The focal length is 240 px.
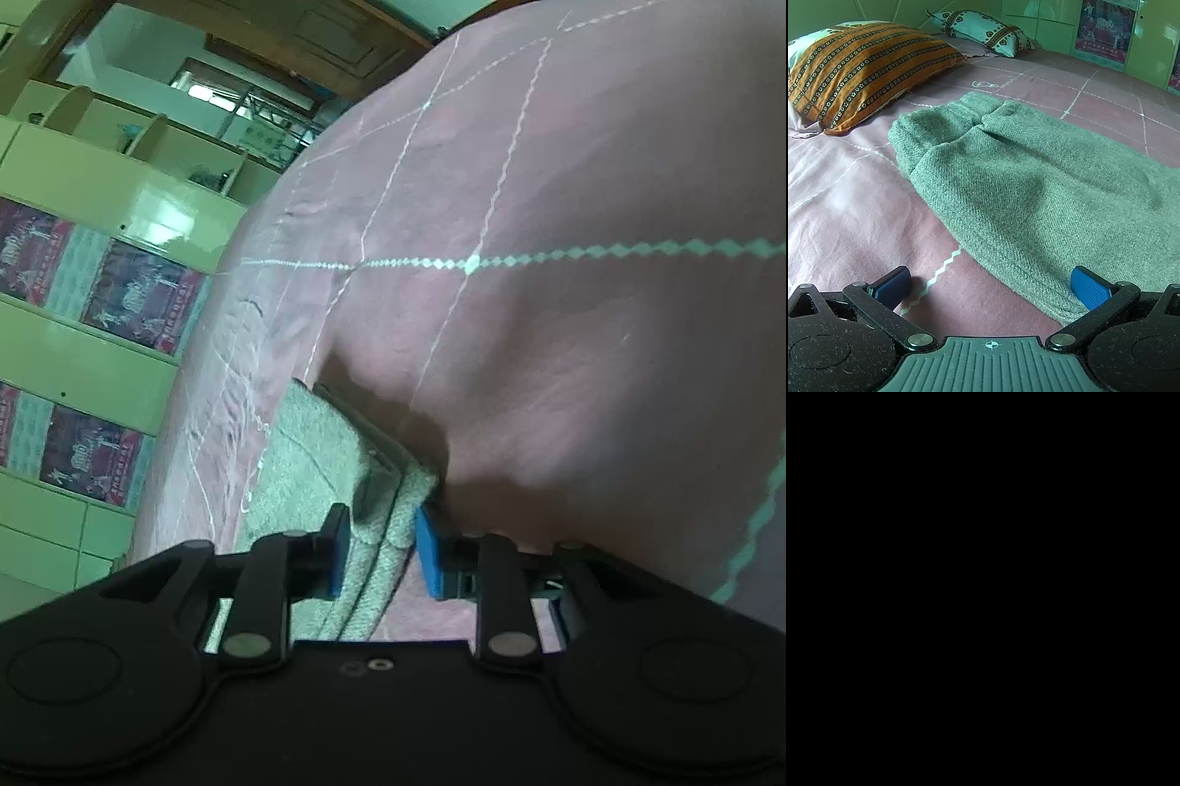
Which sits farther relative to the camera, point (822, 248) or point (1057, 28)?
point (1057, 28)

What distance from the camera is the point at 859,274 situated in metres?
0.13

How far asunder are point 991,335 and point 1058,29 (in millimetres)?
1899

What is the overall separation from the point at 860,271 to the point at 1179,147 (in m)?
0.51

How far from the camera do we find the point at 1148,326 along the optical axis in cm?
5.5

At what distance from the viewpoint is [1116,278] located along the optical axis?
0.13 m

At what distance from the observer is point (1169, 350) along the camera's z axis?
1.64 inches

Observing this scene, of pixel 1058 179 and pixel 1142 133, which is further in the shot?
pixel 1142 133

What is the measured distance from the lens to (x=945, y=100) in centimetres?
37.6

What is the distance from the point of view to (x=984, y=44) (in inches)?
28.31

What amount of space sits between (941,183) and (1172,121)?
607 mm

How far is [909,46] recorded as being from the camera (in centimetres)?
38.6

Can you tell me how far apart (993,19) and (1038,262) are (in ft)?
3.00

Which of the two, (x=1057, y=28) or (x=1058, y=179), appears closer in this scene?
(x=1058, y=179)

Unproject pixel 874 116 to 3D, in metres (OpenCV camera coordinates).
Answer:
(-0.165, -0.120, 0.326)

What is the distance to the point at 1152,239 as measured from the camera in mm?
159

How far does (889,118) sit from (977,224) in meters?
0.25

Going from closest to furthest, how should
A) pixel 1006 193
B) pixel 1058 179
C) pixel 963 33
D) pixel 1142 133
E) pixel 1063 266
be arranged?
pixel 1063 266 < pixel 1006 193 < pixel 1058 179 < pixel 1142 133 < pixel 963 33

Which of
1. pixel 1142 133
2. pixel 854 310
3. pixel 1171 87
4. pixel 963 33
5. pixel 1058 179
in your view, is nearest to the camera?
pixel 854 310

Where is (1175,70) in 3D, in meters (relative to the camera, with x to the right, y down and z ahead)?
(1.340, -0.929, 1.148)

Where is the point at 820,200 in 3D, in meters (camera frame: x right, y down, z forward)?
(-0.148, 0.002, 0.184)

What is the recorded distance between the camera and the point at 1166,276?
0.13 meters

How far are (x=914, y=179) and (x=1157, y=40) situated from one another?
189.5 centimetres
